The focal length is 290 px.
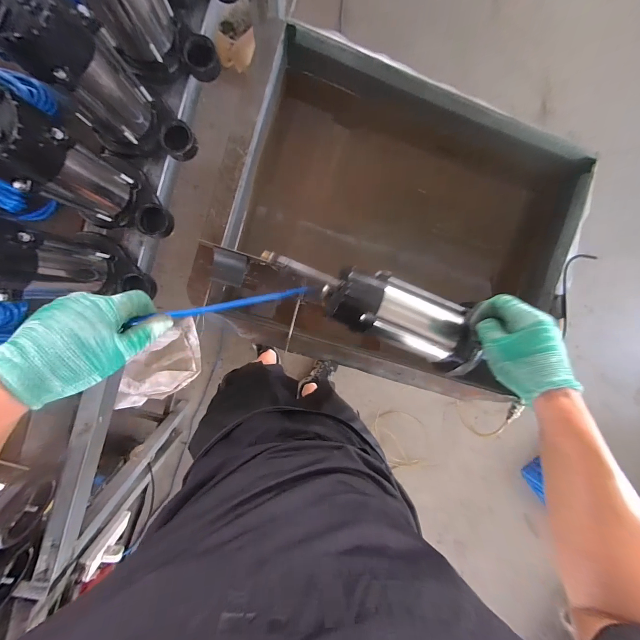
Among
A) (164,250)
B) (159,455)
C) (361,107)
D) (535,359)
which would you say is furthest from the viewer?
(164,250)

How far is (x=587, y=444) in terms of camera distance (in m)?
0.294

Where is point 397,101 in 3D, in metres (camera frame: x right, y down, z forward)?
(0.184, -0.517, 0.683)

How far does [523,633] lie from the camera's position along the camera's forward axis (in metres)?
1.270

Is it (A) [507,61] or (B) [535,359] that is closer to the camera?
(B) [535,359]

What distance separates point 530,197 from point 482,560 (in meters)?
1.648

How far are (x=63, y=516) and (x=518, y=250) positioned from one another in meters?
1.135

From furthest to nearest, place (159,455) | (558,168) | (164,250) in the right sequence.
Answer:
(164,250), (159,455), (558,168)

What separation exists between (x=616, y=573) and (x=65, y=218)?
90.7 centimetres

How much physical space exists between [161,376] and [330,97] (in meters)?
1.028

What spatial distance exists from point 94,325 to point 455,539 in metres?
1.870

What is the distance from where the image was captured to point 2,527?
1.442 ft

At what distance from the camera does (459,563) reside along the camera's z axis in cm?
145.1

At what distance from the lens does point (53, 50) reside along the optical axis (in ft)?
1.007

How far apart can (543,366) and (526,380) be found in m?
0.023

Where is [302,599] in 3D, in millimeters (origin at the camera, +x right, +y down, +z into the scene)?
(-12, 184, 190)

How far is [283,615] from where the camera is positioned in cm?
17.7

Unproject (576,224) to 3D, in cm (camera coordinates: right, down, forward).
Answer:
(54.7, -20.4, 61.6)

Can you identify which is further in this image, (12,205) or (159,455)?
(159,455)

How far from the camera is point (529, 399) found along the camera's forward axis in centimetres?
32.5

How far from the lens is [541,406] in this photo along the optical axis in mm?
318

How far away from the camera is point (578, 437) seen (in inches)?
11.64

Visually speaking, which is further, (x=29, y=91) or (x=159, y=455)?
(x=159, y=455)
